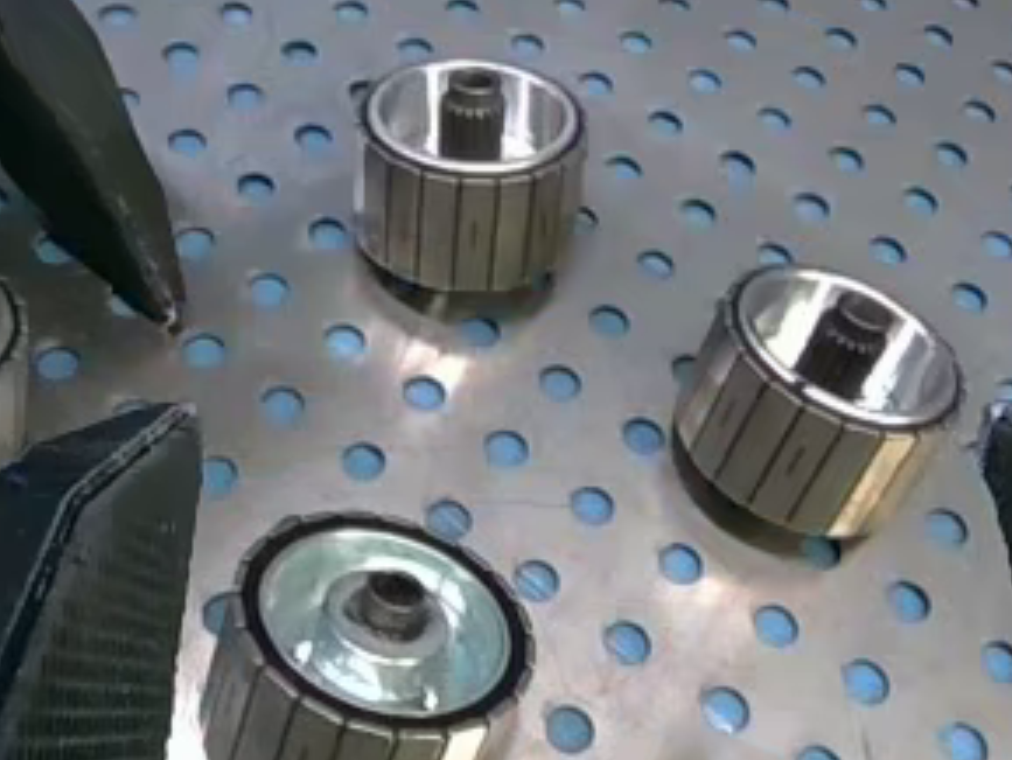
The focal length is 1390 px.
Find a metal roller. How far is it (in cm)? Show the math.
Location: (817, 397)
Endpoints: (767, 519), (867, 287)
Size in the image = sqrt((867 - 767)**2 + (519 - 287)**2) = 253 px
Real size ~ 3.6 cm
Depth = focal length * real size / size in the image = 1390 * 3.6 / 253 = 19.8 cm
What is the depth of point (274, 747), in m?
0.15
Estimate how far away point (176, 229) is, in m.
0.22
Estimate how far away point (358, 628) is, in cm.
15.8
